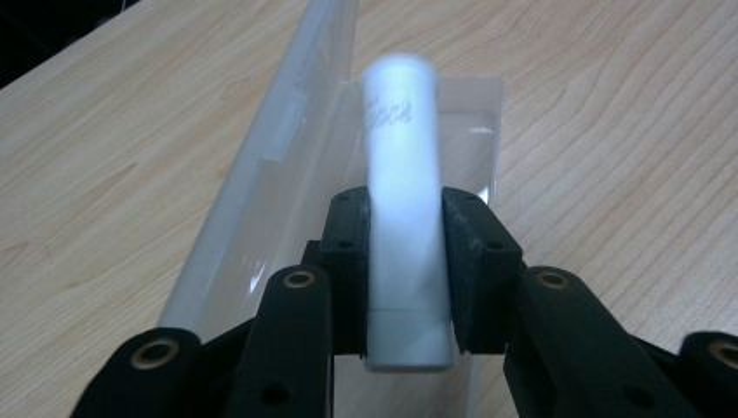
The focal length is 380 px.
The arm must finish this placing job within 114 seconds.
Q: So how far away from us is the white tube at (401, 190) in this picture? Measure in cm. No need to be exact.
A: 10
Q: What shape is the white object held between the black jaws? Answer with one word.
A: Cylinder
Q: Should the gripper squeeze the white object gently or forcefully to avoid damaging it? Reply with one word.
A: Gently
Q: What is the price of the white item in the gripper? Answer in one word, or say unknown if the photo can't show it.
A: Unknown
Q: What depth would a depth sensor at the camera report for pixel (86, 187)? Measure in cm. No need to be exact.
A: 22
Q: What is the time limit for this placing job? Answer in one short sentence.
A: The time limit is 114 seconds.
